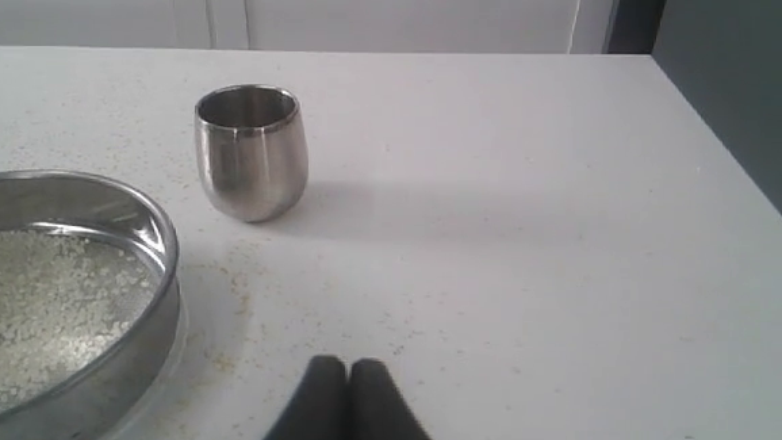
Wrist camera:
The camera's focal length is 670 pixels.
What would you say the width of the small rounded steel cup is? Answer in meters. 0.071
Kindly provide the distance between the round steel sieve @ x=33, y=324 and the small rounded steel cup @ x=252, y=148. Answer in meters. 0.161
